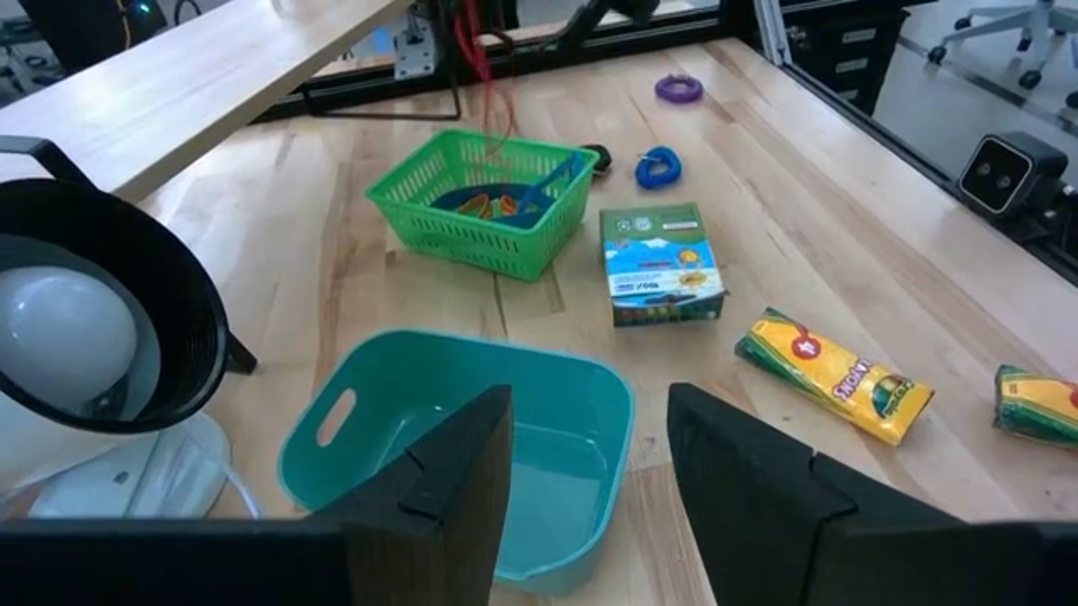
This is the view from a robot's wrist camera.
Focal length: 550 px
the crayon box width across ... 7.2 centimetres
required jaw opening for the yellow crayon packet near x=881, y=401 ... 3.3 centimetres
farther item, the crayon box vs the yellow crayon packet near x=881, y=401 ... The crayon box
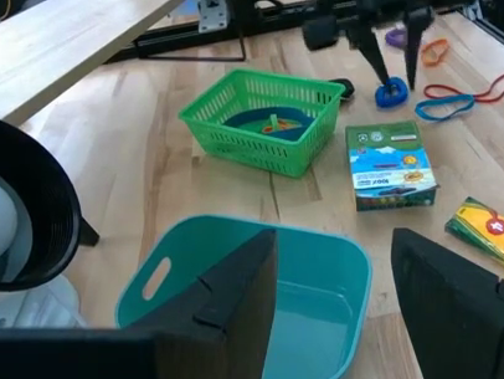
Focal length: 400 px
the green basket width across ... 15.8 centimetres
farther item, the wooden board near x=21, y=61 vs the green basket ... The green basket
